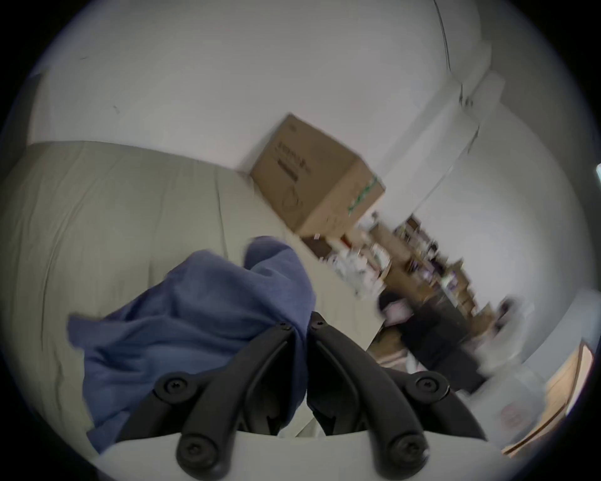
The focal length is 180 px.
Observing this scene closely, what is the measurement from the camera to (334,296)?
0.686 m

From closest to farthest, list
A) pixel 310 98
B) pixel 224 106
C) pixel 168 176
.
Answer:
pixel 168 176, pixel 224 106, pixel 310 98

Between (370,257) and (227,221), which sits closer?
(227,221)

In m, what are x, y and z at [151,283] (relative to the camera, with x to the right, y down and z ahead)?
(-0.316, 0.090, 0.285)

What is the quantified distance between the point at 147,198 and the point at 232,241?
32.8 cm

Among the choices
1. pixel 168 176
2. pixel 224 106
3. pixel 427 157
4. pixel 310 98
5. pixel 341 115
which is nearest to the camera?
pixel 168 176

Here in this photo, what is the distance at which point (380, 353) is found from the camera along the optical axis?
3.606 feet

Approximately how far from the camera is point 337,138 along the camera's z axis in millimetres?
1338

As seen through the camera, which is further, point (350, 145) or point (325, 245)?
point (350, 145)

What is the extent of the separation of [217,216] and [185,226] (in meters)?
0.148

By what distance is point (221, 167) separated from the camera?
3.023 feet

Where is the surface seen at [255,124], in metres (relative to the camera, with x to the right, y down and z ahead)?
(-0.267, -0.695, 0.894)

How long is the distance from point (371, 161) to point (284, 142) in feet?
4.514

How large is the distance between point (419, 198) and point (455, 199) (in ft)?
2.164

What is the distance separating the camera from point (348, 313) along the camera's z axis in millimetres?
648

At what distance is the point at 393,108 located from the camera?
129.7cm

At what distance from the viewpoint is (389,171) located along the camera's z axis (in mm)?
2130

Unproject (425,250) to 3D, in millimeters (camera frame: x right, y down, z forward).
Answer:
(1880, 130, 2270)

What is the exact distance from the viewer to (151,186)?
458mm

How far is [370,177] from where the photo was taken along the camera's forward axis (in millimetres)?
859

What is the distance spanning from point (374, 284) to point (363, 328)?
0.306 m

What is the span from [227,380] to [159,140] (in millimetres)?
1046

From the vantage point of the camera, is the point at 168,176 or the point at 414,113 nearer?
the point at 168,176
